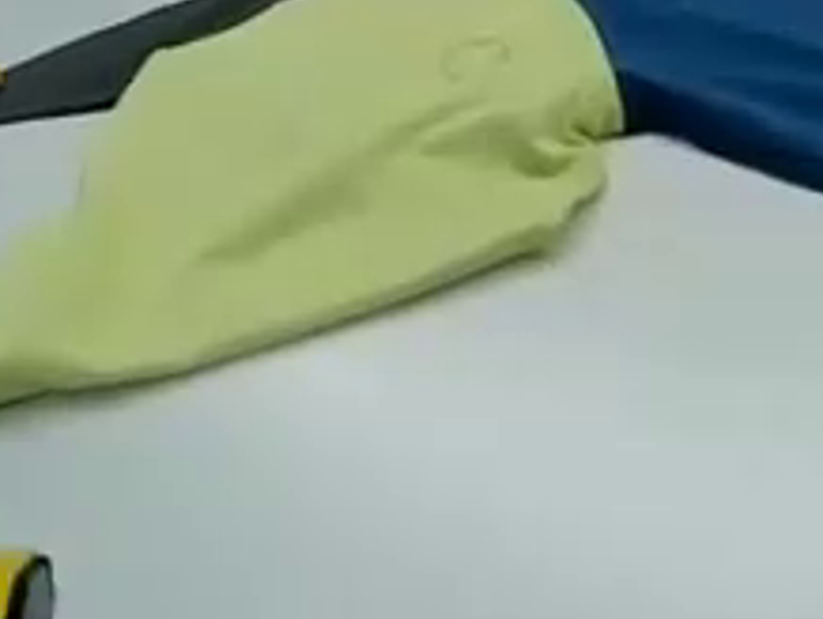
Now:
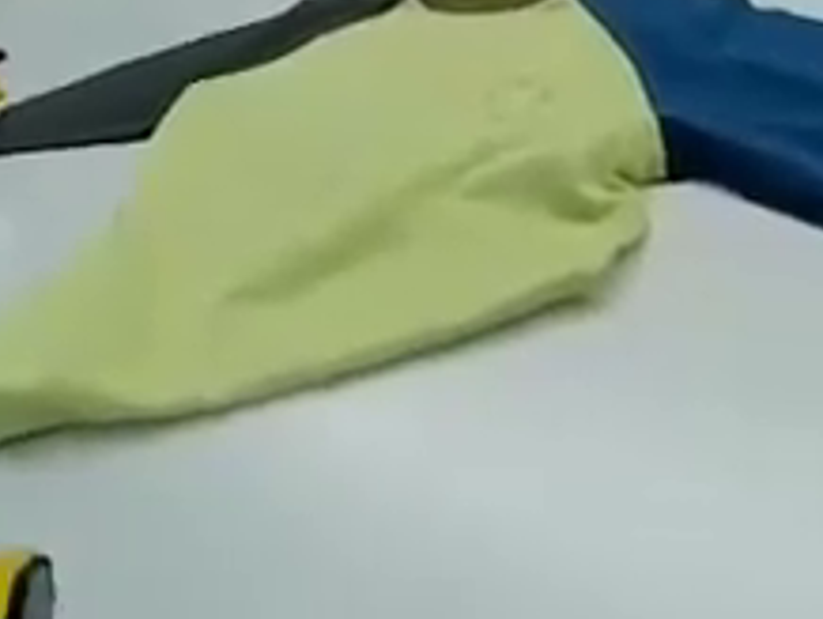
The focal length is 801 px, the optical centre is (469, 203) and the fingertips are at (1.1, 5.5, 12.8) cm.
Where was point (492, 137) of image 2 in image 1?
[451, 96]
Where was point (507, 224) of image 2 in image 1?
[467, 181]
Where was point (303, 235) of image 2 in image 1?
[267, 197]
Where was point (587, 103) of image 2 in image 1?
[546, 60]
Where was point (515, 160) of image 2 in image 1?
[473, 118]
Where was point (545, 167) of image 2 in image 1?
[504, 124]
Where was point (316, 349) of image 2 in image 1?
[282, 309]
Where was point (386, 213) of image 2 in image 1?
[347, 173]
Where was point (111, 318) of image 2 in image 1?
[78, 286]
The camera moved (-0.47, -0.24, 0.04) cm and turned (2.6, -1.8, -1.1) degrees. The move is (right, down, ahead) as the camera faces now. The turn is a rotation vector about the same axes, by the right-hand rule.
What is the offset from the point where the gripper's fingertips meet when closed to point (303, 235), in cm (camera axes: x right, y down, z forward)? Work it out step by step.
Match in image 1: (267, 197)
Lens distortion: too large to triangulate
Depth by eye ≈ 30.6 cm
Right of the camera = (x - centre x) · depth / focal length = (303 - 469) · 30.6 / 801 = -6.3 cm
Down from the camera = (y - centre y) · depth / focal length = (235 - 203) · 30.6 / 801 = 1.2 cm
Offset = (right, down, depth) - fingertips = (-6.3, 1.2, 30.6) - (1.1, 5.5, 12.8) = (-7.4, -4.3, 17.8) cm
Would the fingertips close on that exact spot? no
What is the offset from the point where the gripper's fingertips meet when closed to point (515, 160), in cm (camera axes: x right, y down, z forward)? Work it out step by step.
Match in image 1: (473, 118)
Lens distortion: too large to triangulate
Depth by eye ≈ 29.4 cm
Right of the camera = (x - centre x) · depth / focal length = (515 - 469) · 29.4 / 801 = 1.7 cm
Down from the camera = (y - centre y) · depth / focal length = (160 - 203) · 29.4 / 801 = -1.6 cm
Offset = (right, down, depth) - fingertips = (1.7, -1.6, 29.4) - (1.1, 5.5, 12.8) = (0.6, -7.1, 16.6) cm
Would the fingertips close on that exact spot? no
